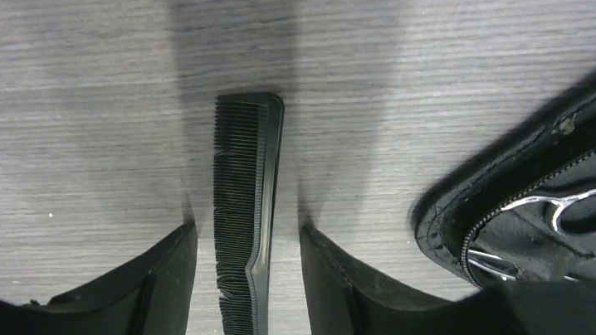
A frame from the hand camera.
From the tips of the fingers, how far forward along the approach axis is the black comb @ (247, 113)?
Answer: 0.8 centimetres
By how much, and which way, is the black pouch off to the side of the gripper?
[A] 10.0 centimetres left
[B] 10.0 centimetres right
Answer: [B] 10.0 centimetres right
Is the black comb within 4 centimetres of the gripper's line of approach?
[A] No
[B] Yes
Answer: [A] No
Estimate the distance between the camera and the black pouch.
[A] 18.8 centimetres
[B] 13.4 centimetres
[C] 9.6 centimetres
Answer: [B] 13.4 centimetres
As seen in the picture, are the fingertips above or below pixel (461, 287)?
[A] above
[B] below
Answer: [A] above
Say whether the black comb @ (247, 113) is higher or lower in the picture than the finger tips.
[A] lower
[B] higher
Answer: [B] higher
